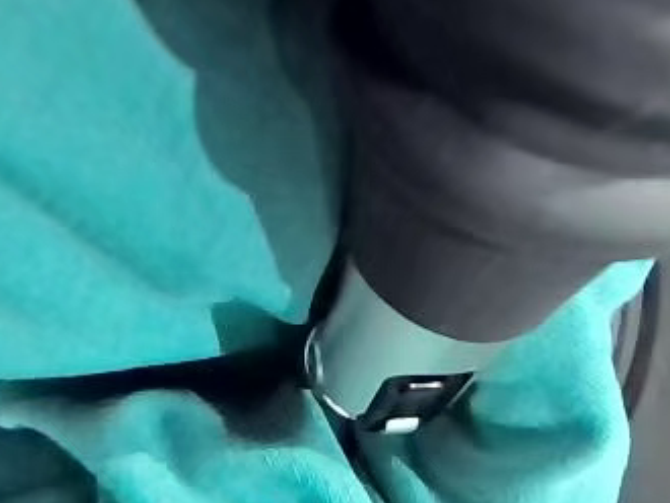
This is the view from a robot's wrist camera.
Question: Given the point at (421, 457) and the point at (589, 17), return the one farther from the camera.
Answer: point at (421, 457)

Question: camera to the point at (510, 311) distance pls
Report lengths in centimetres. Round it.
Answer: 9

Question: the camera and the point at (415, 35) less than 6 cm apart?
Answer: nope

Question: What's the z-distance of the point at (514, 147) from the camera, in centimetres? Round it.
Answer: 9

